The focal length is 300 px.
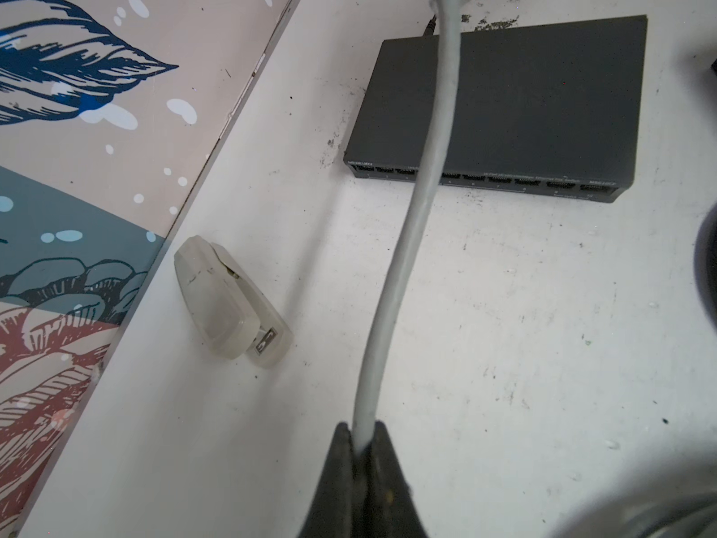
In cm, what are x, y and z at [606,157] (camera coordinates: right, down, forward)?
(12.5, -5.3, 15.1)

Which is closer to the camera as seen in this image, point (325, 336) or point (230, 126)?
point (325, 336)

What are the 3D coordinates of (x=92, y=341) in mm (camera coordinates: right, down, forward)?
(-244, 62, 278)

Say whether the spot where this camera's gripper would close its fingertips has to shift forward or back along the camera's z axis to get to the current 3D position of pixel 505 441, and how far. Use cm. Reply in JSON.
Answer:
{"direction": "forward", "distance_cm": 5.5}

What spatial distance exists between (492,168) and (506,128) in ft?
0.086

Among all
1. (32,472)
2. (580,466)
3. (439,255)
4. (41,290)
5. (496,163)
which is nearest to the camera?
(580,466)

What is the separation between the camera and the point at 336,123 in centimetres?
25.2

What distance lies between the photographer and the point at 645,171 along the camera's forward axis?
166mm

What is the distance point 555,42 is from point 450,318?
169 mm

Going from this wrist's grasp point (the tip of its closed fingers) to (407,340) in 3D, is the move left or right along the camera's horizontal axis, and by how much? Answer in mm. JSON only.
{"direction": "right", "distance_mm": 30}

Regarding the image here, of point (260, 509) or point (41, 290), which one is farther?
point (41, 290)

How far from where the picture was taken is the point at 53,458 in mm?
265

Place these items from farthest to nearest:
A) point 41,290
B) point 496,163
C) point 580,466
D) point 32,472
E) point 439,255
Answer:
point 32,472, point 41,290, point 439,255, point 496,163, point 580,466

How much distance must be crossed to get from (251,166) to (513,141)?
21.0 centimetres

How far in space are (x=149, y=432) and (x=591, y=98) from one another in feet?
1.135

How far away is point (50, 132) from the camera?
0.735 ft

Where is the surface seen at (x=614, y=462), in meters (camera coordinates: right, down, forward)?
(0.113, 0.080, 0.135)

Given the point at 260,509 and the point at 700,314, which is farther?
the point at 260,509

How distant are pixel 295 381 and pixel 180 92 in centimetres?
27.9

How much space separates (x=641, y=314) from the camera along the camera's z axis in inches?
5.81

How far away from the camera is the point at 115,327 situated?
0.289 metres

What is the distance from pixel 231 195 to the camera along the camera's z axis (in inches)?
10.49

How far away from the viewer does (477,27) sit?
0.772 feet

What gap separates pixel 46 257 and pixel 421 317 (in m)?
0.293

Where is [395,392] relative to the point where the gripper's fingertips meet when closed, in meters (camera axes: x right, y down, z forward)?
(0.022, 0.016, 0.079)

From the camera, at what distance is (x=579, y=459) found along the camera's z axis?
13.9 cm

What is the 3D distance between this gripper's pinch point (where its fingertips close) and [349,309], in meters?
0.106
